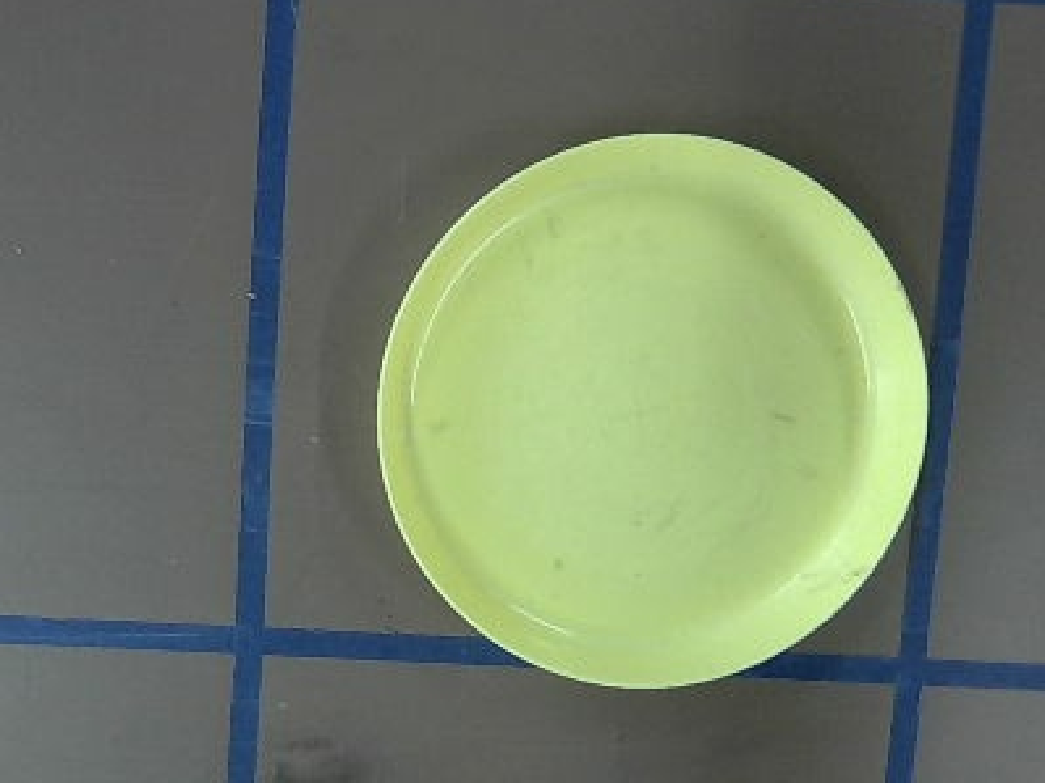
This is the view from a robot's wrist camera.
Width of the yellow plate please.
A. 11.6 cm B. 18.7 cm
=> B.
